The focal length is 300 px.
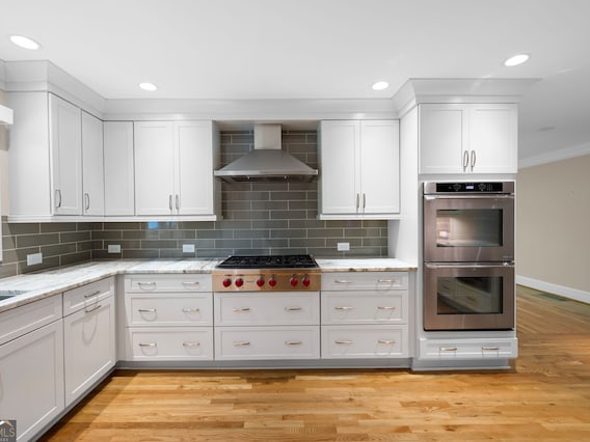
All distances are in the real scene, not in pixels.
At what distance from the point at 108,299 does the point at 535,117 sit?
4.70m

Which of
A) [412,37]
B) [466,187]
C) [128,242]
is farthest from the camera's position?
[128,242]

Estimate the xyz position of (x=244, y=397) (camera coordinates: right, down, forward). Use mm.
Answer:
(-385, 1342, 2269)

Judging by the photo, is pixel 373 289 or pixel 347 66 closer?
pixel 347 66

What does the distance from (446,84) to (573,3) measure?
36.3 inches

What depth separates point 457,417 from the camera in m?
2.10

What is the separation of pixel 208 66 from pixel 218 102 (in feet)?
1.95

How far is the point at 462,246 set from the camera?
2600 mm

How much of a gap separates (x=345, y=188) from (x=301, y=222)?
25.1 inches

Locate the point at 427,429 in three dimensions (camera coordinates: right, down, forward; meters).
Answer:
(0.85, 1.34, 1.98)

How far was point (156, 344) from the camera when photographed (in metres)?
2.58

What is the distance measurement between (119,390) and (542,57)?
157 inches

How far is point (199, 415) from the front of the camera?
2.07 metres

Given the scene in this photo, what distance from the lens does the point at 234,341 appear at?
2.61 metres

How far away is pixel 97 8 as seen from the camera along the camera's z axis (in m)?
1.55

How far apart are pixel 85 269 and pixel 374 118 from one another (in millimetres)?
2963

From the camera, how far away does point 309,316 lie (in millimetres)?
2639

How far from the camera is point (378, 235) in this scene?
131 inches

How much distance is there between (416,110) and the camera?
2.64 m

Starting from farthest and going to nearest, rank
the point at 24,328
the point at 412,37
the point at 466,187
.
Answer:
the point at 466,187 > the point at 412,37 > the point at 24,328

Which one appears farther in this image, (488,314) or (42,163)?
(488,314)

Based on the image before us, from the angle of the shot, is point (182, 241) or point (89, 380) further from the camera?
point (182, 241)

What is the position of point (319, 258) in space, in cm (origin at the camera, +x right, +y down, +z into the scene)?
(25, 40, 322)
